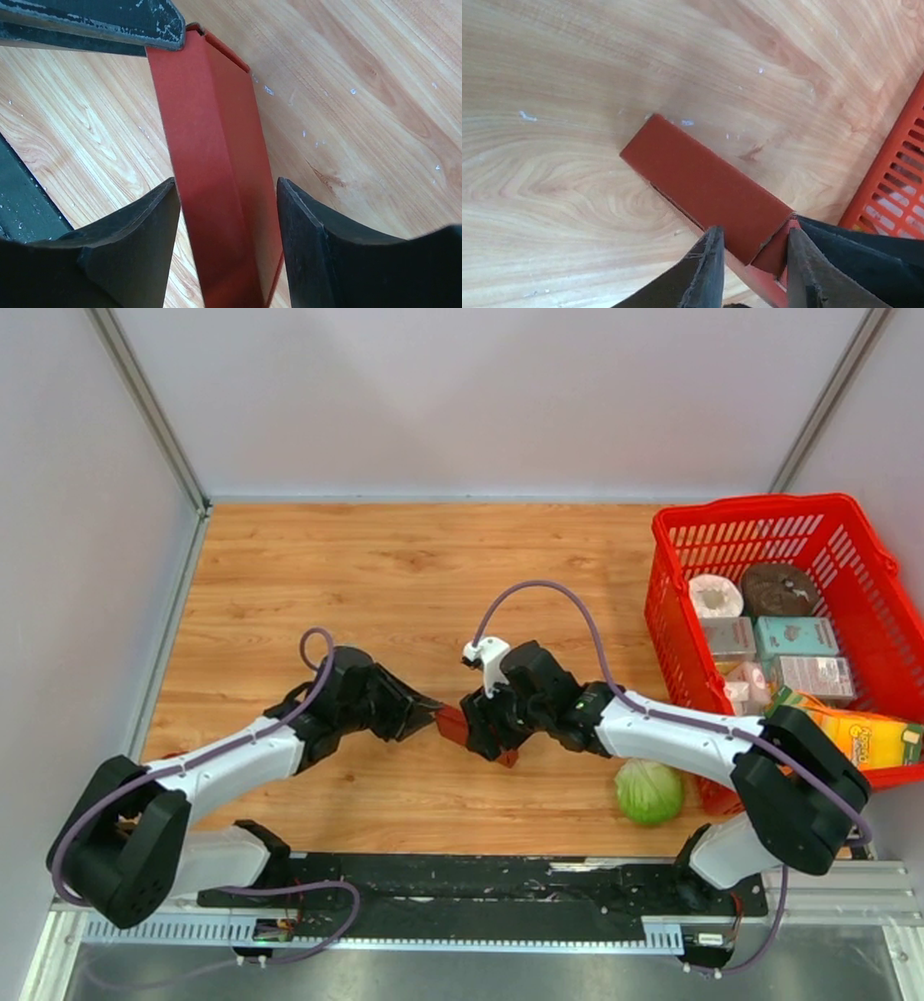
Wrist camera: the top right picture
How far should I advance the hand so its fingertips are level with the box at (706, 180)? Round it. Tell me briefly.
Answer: 1in in the pointing direction.
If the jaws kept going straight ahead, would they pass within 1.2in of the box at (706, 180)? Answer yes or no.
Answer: Yes
